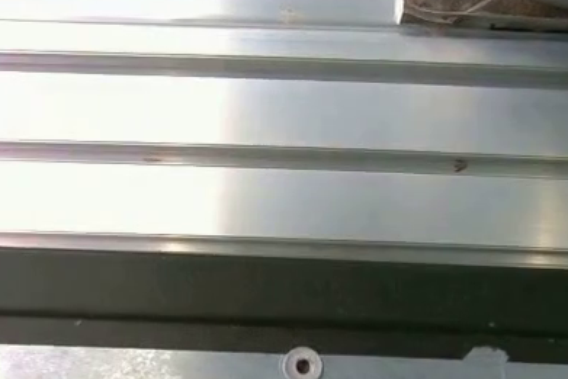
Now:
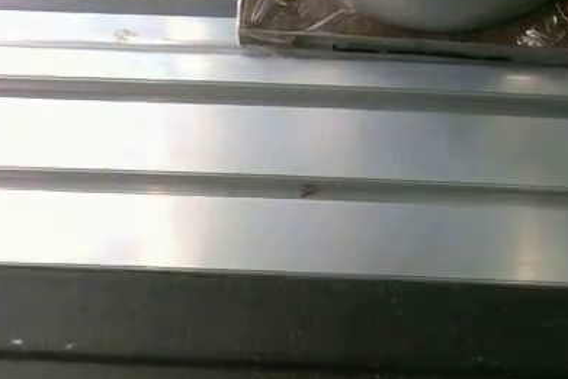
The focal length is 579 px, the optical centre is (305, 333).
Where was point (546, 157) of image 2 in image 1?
out of view
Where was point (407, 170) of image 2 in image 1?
[559, 147]
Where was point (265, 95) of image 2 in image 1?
[424, 73]
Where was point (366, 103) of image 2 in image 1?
[520, 82]
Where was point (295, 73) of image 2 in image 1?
[453, 52]
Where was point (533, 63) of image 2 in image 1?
out of view
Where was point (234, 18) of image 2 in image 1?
out of view
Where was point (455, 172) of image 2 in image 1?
out of view
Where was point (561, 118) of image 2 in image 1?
out of view
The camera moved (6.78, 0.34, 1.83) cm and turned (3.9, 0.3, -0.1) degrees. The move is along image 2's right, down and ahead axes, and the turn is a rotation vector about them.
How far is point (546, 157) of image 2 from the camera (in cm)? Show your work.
In image 1: out of view, so can't triangulate
Estimated depth ~ 23.9 cm
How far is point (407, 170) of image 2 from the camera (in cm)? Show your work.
In image 1: (559, 147)
Lens distortion: small
Corrected for the turn = (559, 147) rotated by (-3.9, -0.3, 0.1) degrees = (551, 190)
Parallax in x = 551 - 407 = 144 px
Pixels from centre = 551 - 305 = 246 px
Depth = (focal length * move right - pixels from centre * move ahead) / parallax = (579 * 6.78 - 246 * 1.83) / 144 = (3925.62 - 450.18) / 144 = 3475.44 / 144 = 24.1 cm
